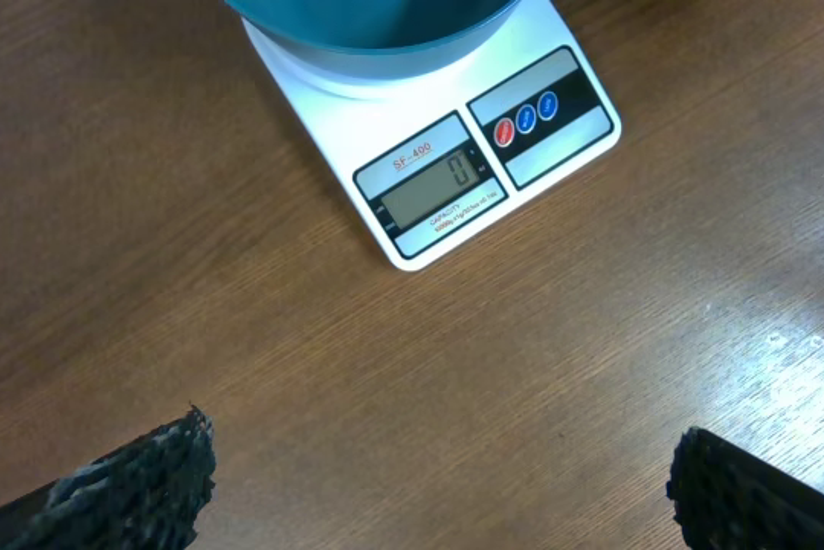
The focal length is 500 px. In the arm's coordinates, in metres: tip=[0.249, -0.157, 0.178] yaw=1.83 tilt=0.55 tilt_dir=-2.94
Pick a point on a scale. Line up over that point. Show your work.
Scale: pixel (447, 142)
Going straight down, the gripper lands at: (437, 364)
Gap right in the picture ≈ 0.004 m
Gap up in the picture ≈ 0.121 m
Picture right, in the arm's axes = (cos(yaw), sin(yaw)) = (cos(1.83), sin(1.83)) = (-0.256, 0.967)
Picture up, in the arm's axes = (-sin(yaw), cos(yaw)) = (-0.967, -0.256)
Move = gap right · picture right + gap up · picture up = 0.004 · (-0.256, 0.967) + 0.121 · (-0.967, -0.256) = (-0.118, -0.027) m
Target = tip + move = (0.249, -0.157) + (-0.118, -0.027) = (0.131, -0.184) m
Length of the move = √((-0.118)² + (-0.027)²) = 0.121 m
Lined up already (within 0.02 m)? 0.121 ≥ 0.02, so no
